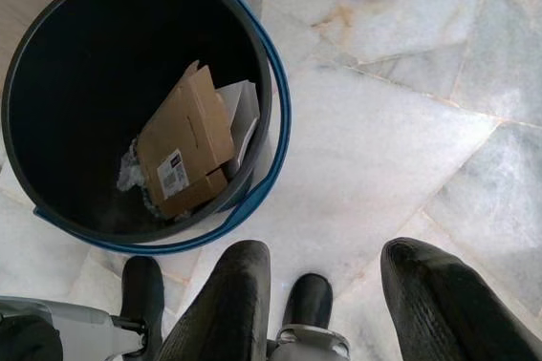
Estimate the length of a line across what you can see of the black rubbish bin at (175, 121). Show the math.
Actual size ≈ 27.6 cm
Edge pixels: (3, 121), (269, 121)
Apparent size = 269 − 3 = 266 px
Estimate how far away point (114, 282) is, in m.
0.683
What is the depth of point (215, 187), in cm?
44.1
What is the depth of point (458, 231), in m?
0.619
